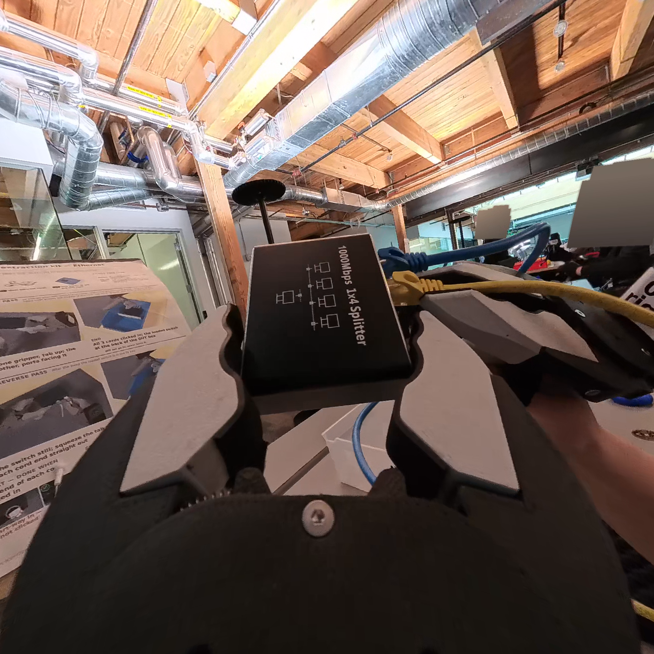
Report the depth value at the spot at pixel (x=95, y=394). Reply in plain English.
Seen from the camera, the spot at pixel (x=95, y=394) lies at a depth of 0.4 m.

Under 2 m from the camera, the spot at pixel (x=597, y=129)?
no

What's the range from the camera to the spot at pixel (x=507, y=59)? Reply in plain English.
The spot at pixel (x=507, y=59) is at a depth of 3.5 m.

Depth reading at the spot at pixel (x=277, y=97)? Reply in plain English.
The depth at the spot at pixel (x=277, y=97) is 3.2 m.

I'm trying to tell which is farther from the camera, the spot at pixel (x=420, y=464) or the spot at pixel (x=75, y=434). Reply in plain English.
Between the spot at pixel (x=75, y=434) and the spot at pixel (x=420, y=464), the one that lies farther from the camera is the spot at pixel (x=75, y=434).

